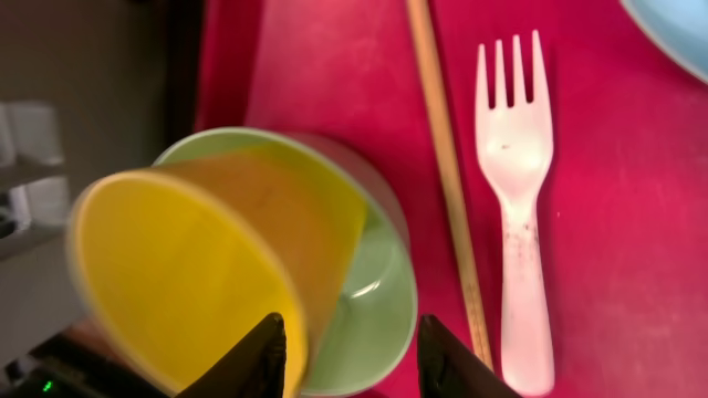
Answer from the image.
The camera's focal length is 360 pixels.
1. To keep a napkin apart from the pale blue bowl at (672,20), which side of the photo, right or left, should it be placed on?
left
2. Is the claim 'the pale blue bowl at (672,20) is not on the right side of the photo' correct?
no
